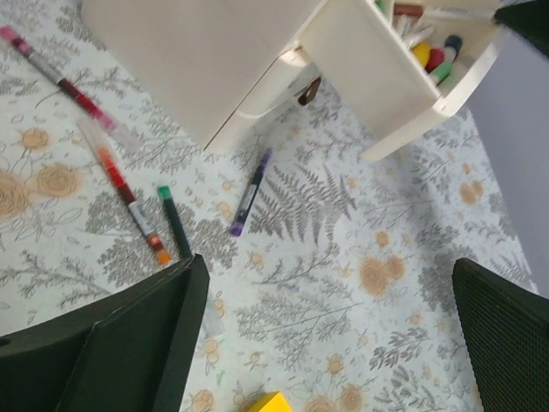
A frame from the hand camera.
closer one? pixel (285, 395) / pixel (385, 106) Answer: Pixel (385, 106).
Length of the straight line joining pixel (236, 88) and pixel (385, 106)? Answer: 12.9 cm.
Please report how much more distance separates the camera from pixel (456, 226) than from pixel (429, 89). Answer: 33.3 cm.
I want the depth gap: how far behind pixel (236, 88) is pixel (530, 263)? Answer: 33.2 cm.
